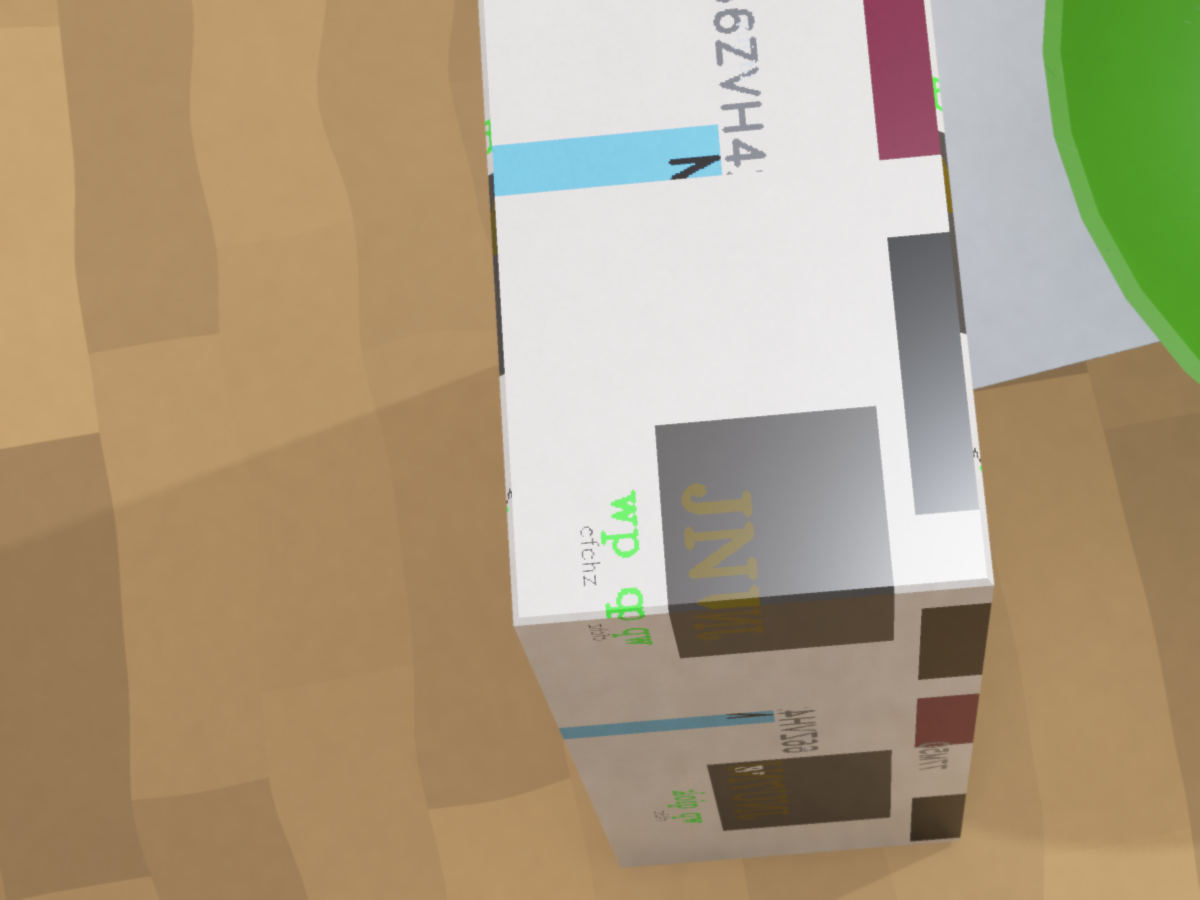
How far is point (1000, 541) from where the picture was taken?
1.760ft

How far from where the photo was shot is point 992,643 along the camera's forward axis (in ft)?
1.74

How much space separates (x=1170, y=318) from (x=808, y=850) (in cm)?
10.9

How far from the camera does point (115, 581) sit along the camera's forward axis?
0.55 meters

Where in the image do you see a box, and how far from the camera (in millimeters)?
(738, 417), 375 millimeters

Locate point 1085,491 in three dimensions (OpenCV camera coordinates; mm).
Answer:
(86, 7, 538)

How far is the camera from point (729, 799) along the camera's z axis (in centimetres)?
47.5

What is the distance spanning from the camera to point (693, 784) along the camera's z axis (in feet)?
1.52

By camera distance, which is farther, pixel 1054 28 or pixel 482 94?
pixel 482 94

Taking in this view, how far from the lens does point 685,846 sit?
0.51m

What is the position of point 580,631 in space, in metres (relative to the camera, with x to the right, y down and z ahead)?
(-0.002, 0.022, 0.374)

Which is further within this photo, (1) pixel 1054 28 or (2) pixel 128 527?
(2) pixel 128 527

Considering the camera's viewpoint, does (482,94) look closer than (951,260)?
No

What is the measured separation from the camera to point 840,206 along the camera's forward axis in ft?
1.25

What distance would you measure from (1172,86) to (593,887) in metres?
0.17

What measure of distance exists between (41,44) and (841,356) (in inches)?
10.16

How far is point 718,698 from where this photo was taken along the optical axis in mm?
412

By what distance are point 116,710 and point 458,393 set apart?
0.276ft
